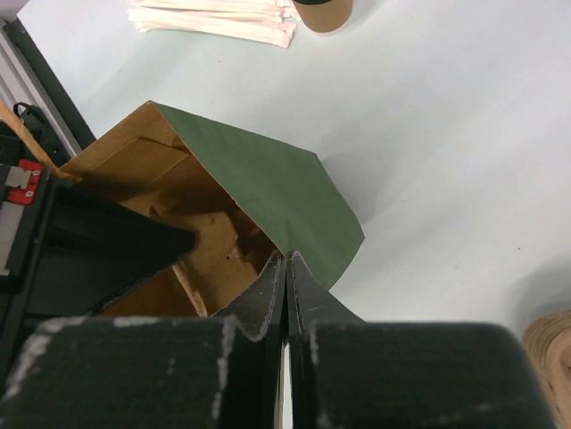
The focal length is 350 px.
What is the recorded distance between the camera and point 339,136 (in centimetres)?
43.5

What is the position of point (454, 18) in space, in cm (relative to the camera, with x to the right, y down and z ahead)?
(19.6, -23.6, 41.0)

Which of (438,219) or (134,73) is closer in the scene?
(438,219)

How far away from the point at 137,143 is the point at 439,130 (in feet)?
1.162

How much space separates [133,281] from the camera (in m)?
0.178

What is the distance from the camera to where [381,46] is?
0.429m

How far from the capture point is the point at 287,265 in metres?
0.121

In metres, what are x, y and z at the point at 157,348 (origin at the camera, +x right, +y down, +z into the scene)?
(-0.012, 0.012, 0.032)

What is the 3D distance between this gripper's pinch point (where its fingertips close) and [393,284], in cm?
29.4

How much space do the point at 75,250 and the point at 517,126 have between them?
17.24 inches

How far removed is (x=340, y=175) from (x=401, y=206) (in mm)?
81

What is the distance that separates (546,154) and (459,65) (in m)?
0.139

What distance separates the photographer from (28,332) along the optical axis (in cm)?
13.8

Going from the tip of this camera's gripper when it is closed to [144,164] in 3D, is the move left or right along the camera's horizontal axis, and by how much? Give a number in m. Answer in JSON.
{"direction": "left", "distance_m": 0.075}

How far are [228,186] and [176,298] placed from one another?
0.265m

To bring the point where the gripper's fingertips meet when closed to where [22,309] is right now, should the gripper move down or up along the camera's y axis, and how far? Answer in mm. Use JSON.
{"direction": "down", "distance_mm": 20}

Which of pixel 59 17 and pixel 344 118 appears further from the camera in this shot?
pixel 59 17

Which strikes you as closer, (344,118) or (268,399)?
(268,399)

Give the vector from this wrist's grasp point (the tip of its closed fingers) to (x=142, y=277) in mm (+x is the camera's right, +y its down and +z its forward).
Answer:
(-76, 15, 33)

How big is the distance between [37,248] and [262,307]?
0.119m

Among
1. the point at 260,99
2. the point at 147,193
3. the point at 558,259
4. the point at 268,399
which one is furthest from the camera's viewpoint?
the point at 260,99

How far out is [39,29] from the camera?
56.1 centimetres

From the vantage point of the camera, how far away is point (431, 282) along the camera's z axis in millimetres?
399

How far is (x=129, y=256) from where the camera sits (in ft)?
0.597

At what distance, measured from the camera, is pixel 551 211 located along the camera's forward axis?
37.4 centimetres

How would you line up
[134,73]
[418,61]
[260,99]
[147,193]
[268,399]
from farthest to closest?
[134,73]
[260,99]
[418,61]
[147,193]
[268,399]

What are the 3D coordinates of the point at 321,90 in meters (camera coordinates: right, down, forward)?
(0.041, -0.160, 0.444)
